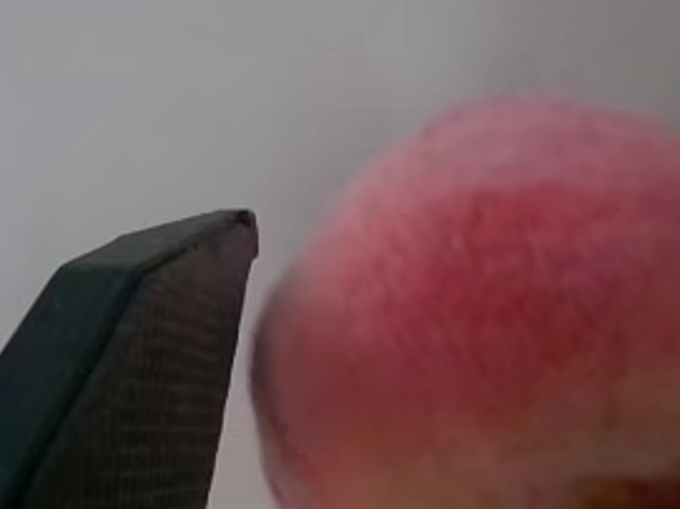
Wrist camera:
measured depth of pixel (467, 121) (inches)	4
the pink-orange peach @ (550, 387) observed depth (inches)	3
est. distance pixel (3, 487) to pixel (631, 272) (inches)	2
